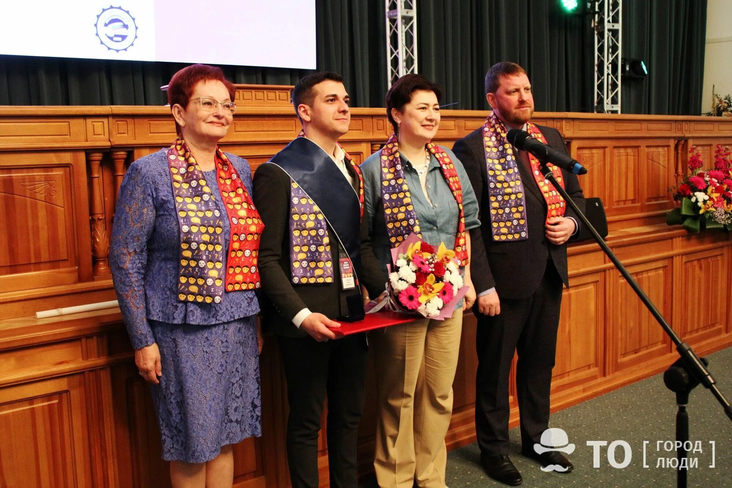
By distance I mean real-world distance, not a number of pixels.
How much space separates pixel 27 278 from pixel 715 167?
3889mm

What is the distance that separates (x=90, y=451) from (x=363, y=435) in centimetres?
105

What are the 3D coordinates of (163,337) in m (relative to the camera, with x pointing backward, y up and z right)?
(-1.82, -0.25, -0.55)

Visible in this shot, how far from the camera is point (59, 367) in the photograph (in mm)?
1943

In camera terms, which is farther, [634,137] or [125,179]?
[634,137]

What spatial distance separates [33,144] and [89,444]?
97 cm

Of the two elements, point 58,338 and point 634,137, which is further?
point 634,137

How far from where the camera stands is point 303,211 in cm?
199

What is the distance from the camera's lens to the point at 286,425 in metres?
2.43

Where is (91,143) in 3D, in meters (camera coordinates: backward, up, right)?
(-2.34, 0.35, -0.95)

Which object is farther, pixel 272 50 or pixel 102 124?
pixel 272 50

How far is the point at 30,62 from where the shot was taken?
443cm

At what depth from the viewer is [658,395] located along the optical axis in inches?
137

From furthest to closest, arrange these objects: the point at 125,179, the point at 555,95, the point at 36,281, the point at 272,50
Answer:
the point at 555,95 → the point at 272,50 → the point at 36,281 → the point at 125,179

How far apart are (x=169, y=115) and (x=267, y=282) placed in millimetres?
1026

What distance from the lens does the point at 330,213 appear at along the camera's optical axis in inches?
79.8

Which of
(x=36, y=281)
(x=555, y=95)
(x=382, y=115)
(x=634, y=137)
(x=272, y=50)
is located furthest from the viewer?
(x=555, y=95)

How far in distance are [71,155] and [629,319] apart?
2.87 metres

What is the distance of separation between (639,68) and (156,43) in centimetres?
534

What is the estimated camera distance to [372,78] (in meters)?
6.07

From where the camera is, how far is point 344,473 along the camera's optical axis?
2.12 metres

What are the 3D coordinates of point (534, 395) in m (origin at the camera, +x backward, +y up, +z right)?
(-2.73, -0.61, 0.68)

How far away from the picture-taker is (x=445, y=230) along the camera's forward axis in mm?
2311
